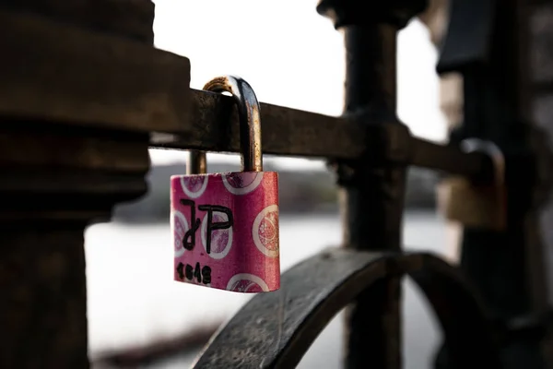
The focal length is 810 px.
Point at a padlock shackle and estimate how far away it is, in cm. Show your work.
Location: (245, 124)
Edge pixels: (242, 79), (242, 170)
Size in pixels = 170 - 79 = 91 px
True size ~ 3.1 cm
Distance = focal length * true size / size in pixels = 810 * 3.1 / 91 = 27.6 cm
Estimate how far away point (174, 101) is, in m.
0.237
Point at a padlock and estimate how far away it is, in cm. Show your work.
Location: (228, 211)
Edge pixels: (224, 289), (235, 77)
Size in pixels = sqrt((235 - 224)**2 + (289 - 77)**2) = 212 px
True size ~ 7.1 cm
Distance = focal length * true size / size in pixels = 810 * 7.1 / 212 = 27.1 cm
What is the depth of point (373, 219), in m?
0.388
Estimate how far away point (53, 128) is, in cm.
22.1
